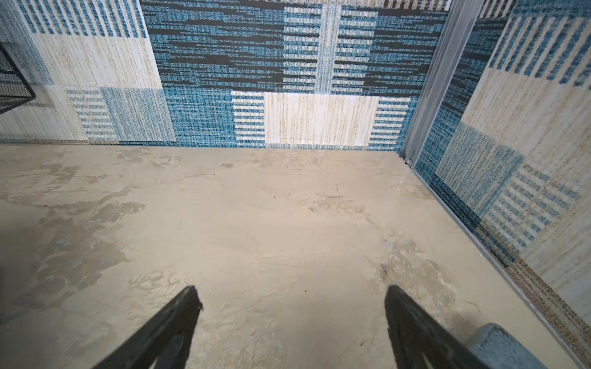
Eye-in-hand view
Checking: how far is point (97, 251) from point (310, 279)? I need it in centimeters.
They're about 25.6 cm apart.
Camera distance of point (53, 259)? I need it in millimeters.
Roughly 240 mm from the viewpoint.
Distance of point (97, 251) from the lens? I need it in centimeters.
25.0 cm from the camera.
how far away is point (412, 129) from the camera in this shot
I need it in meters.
Estimated at 0.484 m.
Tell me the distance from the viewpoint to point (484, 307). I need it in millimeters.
About 221 mm.
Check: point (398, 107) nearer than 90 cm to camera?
yes
